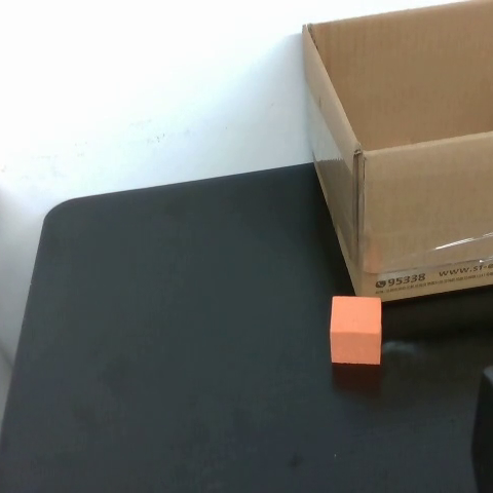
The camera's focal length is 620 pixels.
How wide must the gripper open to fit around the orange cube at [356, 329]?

The orange cube at [356, 329]: about 3.7 cm.

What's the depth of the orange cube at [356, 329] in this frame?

That's 45.0 cm.

